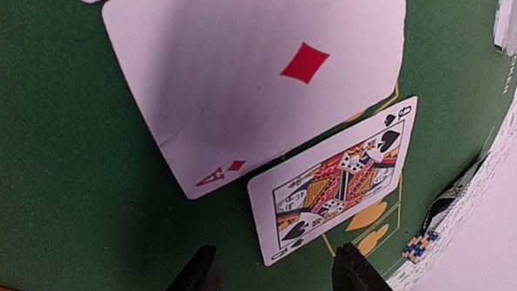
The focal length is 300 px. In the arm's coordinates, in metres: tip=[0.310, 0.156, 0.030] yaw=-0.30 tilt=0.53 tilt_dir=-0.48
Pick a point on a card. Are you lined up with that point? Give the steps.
Card: pixel (303, 197)
Where the gripper would land: (255, 228)
Offset right in the image ≈ 0.021 m
Offset up in the image ≈ 0.006 m
Image right, in the arm's axes = (cos(yaw), sin(yaw)) = (cos(-0.30), sin(-0.30)) = (0.955, -0.296)
Image up, in the arm's axes = (-sin(yaw), cos(yaw)) = (0.296, 0.955)
Move = offset right × image right + offset up × image up = 0.021 × (0.955, -0.296) + 0.006 × (0.296, 0.955) = (0.022, 0.000) m
Goal = tip + move = (0.310, 0.156) + (0.022, 0.000) = (0.332, 0.156) m
Distance to move = √(0.022² + 0.000²) = 0.022 m
Lined up (within 0.02 m)? 0.022 ≥ 0.02, so no
